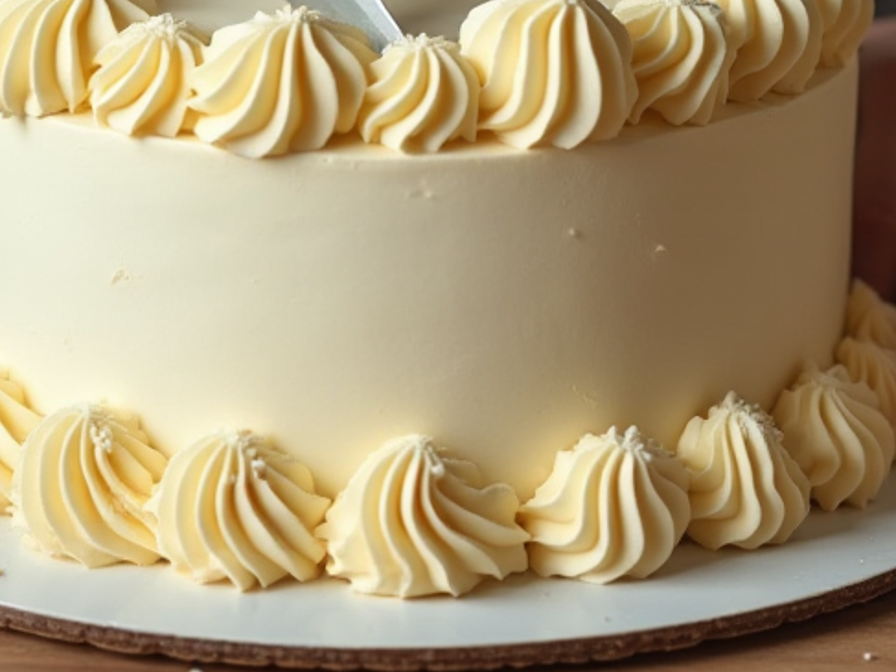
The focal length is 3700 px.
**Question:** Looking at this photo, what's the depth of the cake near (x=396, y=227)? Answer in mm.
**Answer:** 896 mm.

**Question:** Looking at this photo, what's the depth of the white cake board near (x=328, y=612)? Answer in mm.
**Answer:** 883 mm.

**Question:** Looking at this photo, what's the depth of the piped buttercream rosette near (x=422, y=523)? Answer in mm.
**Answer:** 891 mm.

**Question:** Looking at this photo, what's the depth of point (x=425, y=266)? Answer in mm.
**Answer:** 897 mm.

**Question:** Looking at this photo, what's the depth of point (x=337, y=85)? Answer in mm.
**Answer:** 897 mm.

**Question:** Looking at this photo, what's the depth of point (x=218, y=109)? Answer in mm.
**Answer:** 897 mm.

